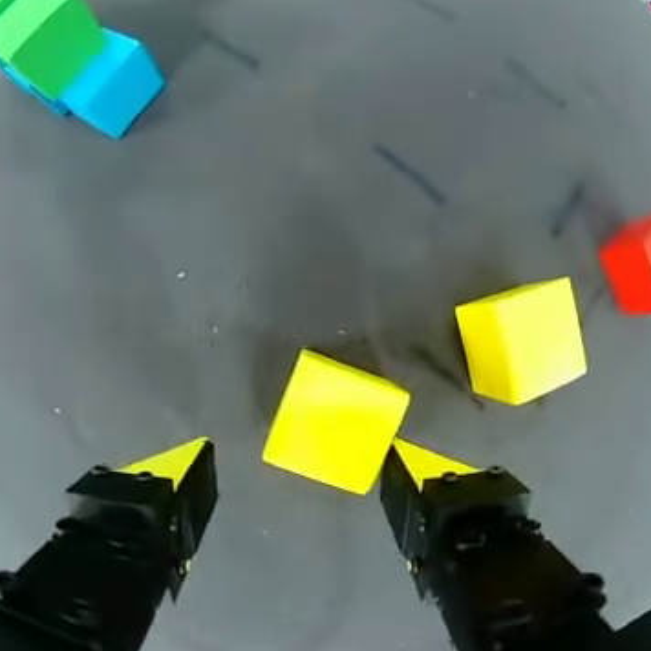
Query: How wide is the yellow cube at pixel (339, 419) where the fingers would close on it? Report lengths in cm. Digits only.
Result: 3.1
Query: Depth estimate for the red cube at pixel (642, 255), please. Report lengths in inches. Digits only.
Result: 4.0
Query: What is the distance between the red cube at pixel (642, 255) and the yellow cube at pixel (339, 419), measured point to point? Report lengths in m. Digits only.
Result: 0.123
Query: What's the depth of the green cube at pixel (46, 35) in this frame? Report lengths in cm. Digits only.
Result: 7.5
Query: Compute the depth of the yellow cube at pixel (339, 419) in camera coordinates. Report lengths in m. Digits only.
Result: 0.093
